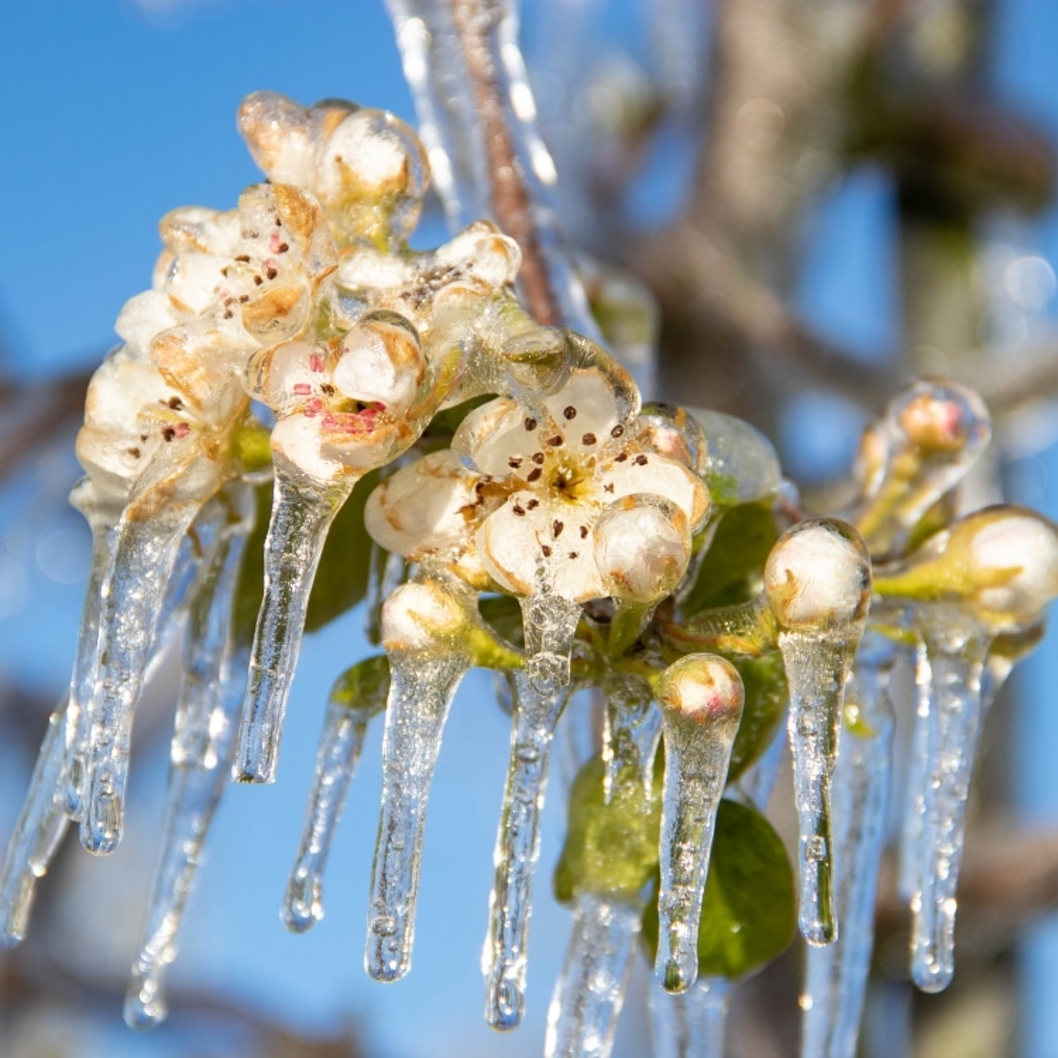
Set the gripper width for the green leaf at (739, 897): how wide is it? 1.7 cm.
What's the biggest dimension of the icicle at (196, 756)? 5.9 cm.
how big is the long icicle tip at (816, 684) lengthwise 3.9 cm.
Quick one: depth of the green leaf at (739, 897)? 23.0 cm.
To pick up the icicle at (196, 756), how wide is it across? 0.6 cm.
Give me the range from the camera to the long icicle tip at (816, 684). 20.8 cm.
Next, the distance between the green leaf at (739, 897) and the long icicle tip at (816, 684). 3.2 cm.
